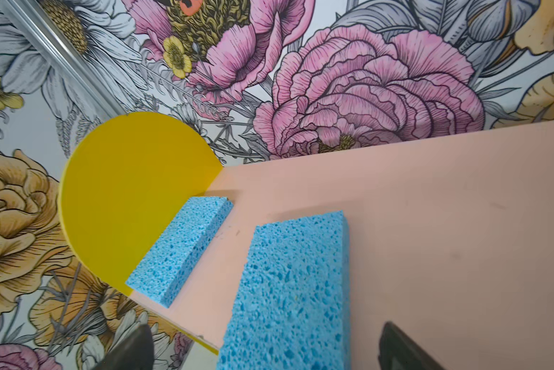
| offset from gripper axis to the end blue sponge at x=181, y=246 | Left 3.3 in, down 2.6 in. |
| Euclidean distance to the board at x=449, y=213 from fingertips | 5.5 in. |
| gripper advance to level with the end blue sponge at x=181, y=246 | 5.6 in. |
